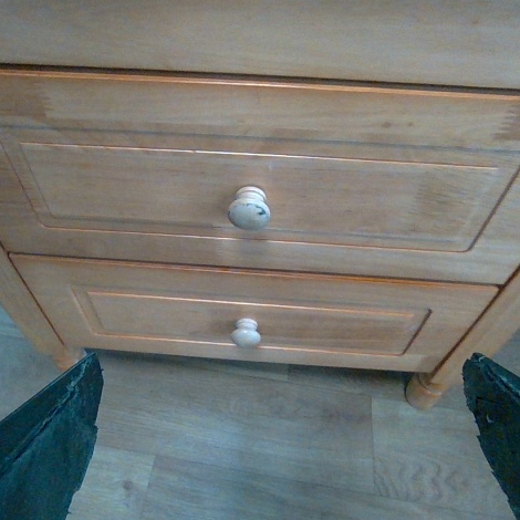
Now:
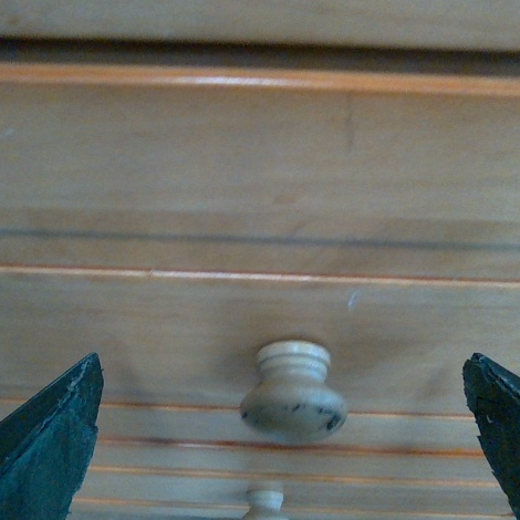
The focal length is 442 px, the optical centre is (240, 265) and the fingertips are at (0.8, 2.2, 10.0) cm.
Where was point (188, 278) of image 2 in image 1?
[208, 153]
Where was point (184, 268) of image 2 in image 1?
[207, 149]
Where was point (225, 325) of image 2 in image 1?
[222, 178]
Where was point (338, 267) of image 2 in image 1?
[263, 149]
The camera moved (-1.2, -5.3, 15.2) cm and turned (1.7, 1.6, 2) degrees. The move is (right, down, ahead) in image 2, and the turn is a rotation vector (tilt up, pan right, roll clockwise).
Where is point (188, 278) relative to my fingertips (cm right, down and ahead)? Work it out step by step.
Same point in image 1: (208, 153)
Lens distortion: small
Without the rotation = (208, 153) rotated by (-1.7, -1.6, -2) degrees = (192, 168)
Parallax in y = 168 − 278 = -110 px
Pixels from centre = 168 − 265 = -97 px
Depth = (focal length × move down − pixels from centre × move ahead) / parallax = (442 × (-5.3) − (-97) × 15.2) / (-110) = (-2342.6 − (-1474.4)) / (-110) = -868.2 / (-110) = 7.9 cm
Right of the camera = (x − centre x) × depth / focal length = (188 − 240) × 7.9 / 442 = -0.9 cm
Down from the camera = (y − centre y) × depth / focal length = (278 − 265) × 7.9 / 442 = 0.2 cm
From the fingertips = (right, down, depth) − fingertips = (-0.9, 0.2, 7.9) − (0.8, 2.2, 10.0) = (-1.7, -2.0, -2.1) cm
Between the fingers? no
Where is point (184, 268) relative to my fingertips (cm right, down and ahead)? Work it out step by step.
Same point in image 1: (207, 149)
Lens distortion: small
Without the rotation = (207, 149) rotated by (-1.7, -1.6, -2) degrees = (191, 164)
Parallax in y = 164 − 268 = -104 px
Pixels from centre = 164 − 265 = -101 px
Depth = (focal length × move down − pixels from centre × move ahead) / parallax = (442 × (-5.3) − (-101) × 15.2) / (-104) = (-2342.6 − (-1535.2)) / (-104) = -807.4 / (-104) = 7.8 cm
Right of the camera = (x − centre x) × depth / focal length = (184 − 240) × 7.8 / 442 = -1.0 cm
Down from the camera = (y − centre y) × depth / focal length = (268 − 265) × 7.8 / 442 = 0.1 cm
From the fingertips = (right, down, depth) − fingertips = (-1.0, 0.1, 7.8) − (0.8, 2.2, 10.0) = (-1.8, -2.1, -2.2) cm
Between the fingers? no
